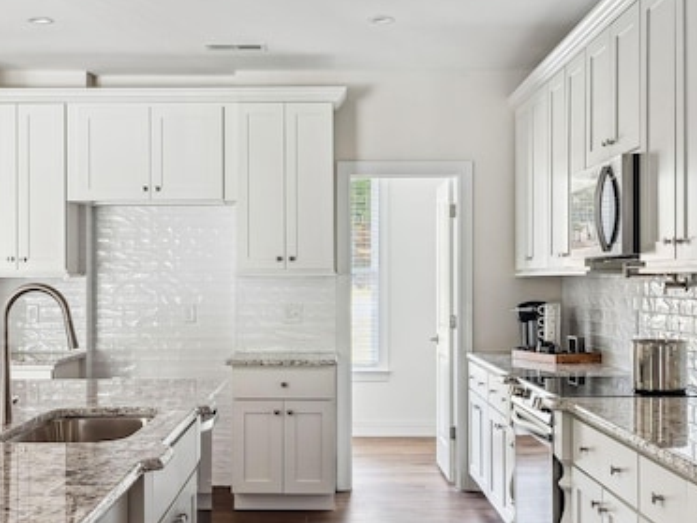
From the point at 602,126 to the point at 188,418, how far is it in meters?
2.15

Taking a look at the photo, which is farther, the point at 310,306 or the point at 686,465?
the point at 310,306

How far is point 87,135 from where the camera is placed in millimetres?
5162

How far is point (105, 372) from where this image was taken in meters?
5.55

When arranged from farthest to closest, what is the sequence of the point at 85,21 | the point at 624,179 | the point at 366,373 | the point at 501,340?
1. the point at 366,373
2. the point at 501,340
3. the point at 85,21
4. the point at 624,179

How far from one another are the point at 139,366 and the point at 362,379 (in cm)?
257

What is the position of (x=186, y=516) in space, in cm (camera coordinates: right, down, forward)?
(-55, 87, 286)

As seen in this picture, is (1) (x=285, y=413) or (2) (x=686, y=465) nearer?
(2) (x=686, y=465)

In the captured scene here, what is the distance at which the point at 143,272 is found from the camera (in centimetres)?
556

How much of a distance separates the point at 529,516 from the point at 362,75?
3.04 meters

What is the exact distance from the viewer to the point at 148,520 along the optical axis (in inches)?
85.3

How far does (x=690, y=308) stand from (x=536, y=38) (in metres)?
1.97

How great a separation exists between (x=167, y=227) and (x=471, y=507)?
8.55 feet

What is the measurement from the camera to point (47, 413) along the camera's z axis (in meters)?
2.68

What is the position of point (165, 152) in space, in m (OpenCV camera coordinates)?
(-1.11, -0.66, 5.16)

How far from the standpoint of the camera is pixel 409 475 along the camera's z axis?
5976mm

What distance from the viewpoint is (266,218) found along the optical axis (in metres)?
5.15

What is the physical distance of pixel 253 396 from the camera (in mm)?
4976

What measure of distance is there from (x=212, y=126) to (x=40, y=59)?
1.13 m

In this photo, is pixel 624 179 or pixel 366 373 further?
pixel 366 373

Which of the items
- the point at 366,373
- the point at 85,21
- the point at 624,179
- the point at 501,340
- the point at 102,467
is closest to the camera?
the point at 102,467

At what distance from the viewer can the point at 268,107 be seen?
16.9ft

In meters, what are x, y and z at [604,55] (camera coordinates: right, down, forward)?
(1.08, -0.87, 3.66)
